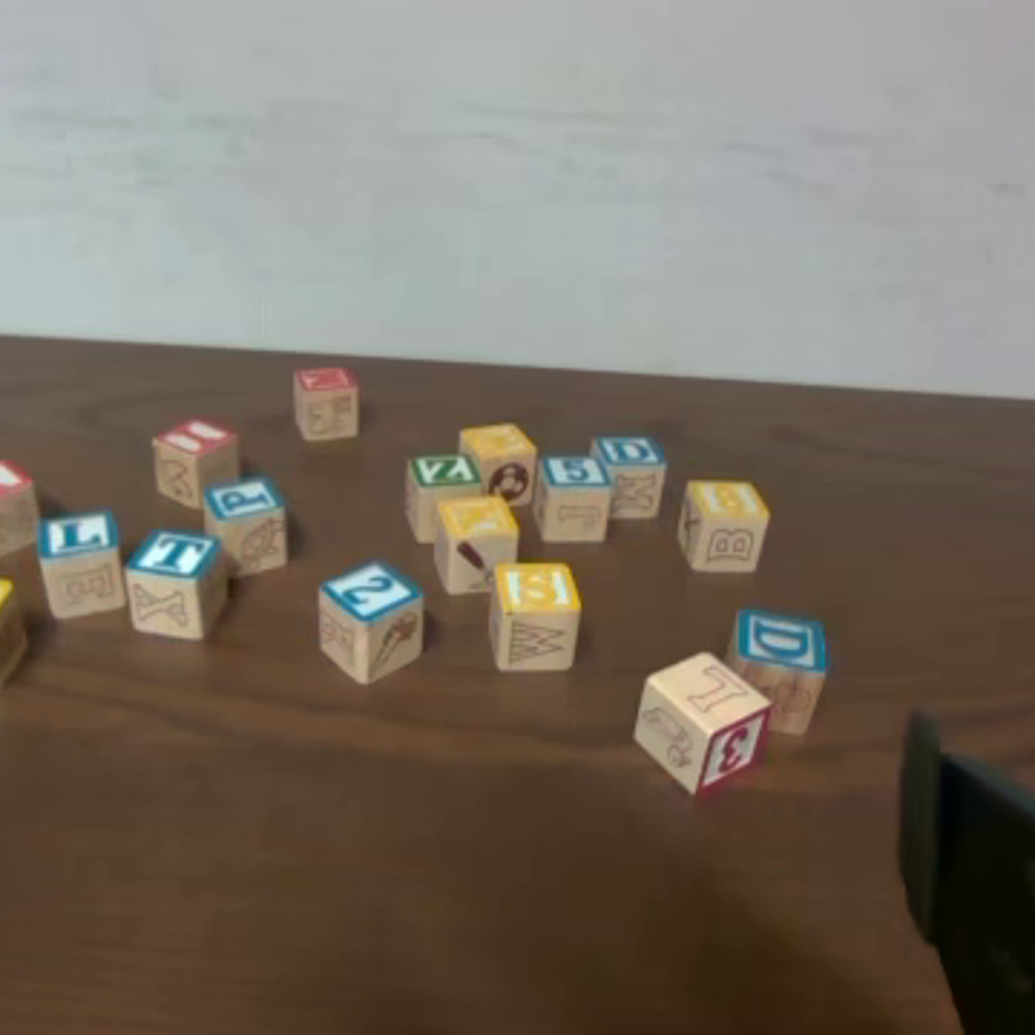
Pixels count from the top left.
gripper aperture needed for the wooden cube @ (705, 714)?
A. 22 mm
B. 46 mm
B

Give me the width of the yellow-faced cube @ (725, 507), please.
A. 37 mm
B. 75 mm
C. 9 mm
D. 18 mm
A

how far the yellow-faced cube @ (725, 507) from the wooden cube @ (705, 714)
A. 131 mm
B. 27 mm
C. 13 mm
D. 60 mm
A

